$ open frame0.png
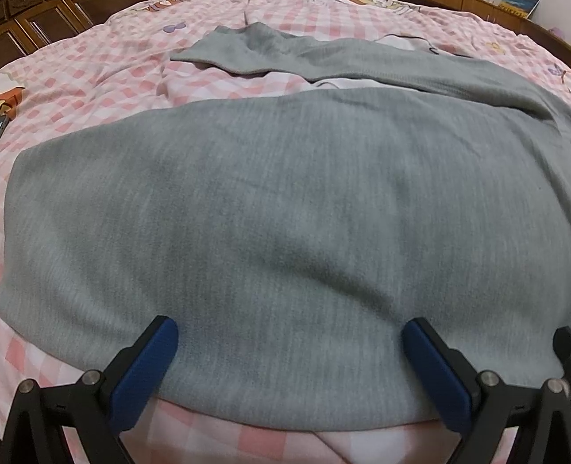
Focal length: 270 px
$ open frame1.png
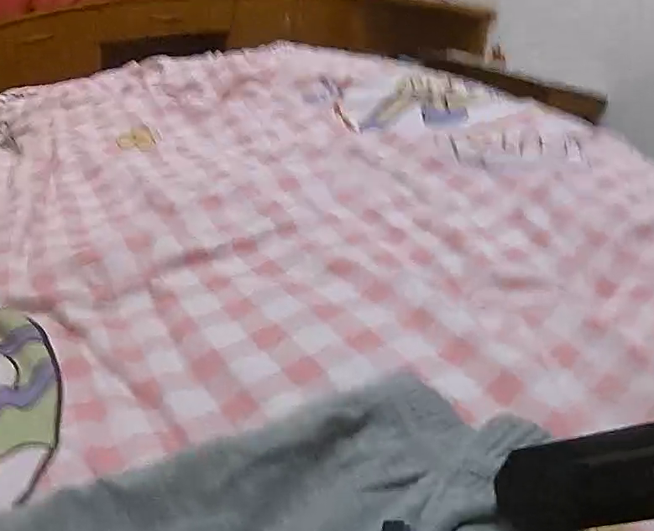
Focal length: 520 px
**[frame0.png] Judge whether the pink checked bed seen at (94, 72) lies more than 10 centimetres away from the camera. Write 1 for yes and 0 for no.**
1

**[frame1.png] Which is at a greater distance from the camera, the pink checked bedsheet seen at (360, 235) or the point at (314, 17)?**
The point at (314, 17)

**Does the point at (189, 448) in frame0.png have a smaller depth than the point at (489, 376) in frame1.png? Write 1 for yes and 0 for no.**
1

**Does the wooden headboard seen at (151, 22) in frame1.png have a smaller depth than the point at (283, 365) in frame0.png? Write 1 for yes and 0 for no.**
0

